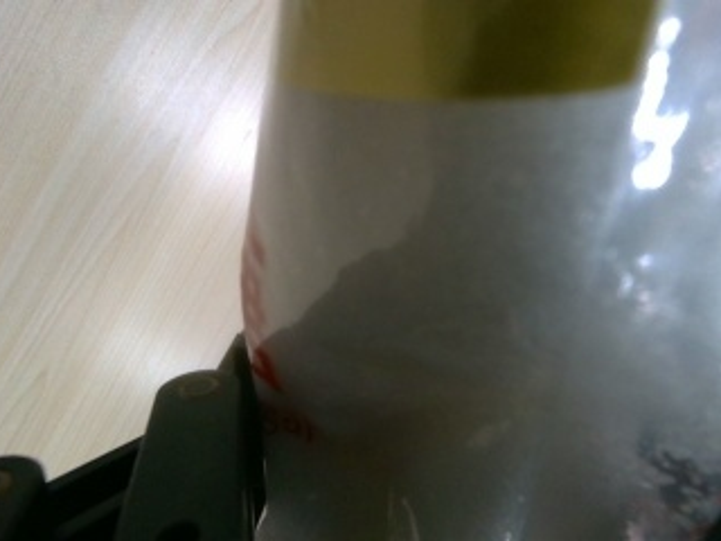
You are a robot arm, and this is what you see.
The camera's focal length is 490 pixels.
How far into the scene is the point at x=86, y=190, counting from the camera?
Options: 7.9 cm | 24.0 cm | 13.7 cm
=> 24.0 cm
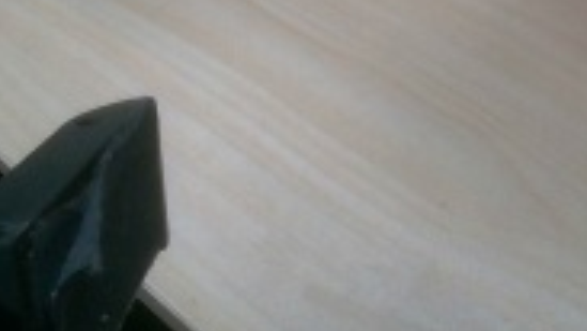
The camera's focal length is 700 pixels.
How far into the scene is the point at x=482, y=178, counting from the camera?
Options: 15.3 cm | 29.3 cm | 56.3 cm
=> 15.3 cm
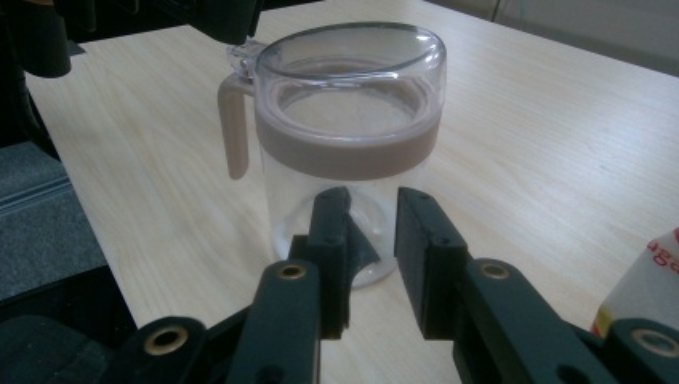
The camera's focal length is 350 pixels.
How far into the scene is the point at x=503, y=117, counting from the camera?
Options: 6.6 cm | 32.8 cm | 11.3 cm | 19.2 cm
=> 32.8 cm
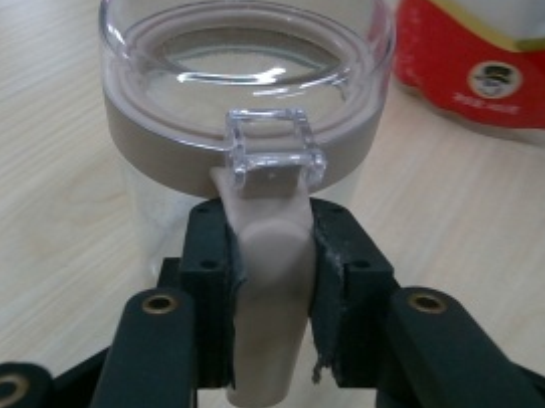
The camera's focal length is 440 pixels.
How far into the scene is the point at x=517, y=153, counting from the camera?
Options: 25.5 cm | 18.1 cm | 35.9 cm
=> 25.5 cm
